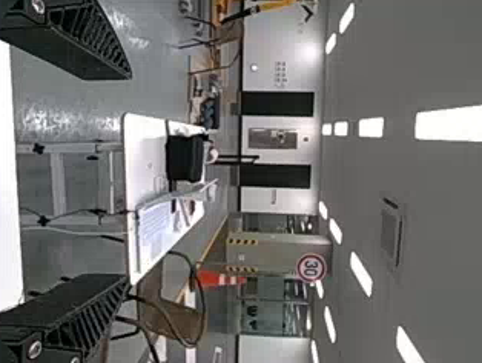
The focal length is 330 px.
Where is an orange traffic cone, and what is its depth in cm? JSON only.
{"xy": [214, 279], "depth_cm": 490.2}
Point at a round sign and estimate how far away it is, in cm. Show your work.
Location: (310, 266)
Endpoints: (298, 268), (326, 268)
Size in the image = 326 − 298 = 28 px
True size ≈ 43.8 cm
Depth = focal length × true size ÷ size in the image = 330 × 43.8 ÷ 28 = 516.2 cm
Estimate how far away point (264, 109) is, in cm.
898.0
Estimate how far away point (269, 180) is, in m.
9.15
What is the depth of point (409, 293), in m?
3.60
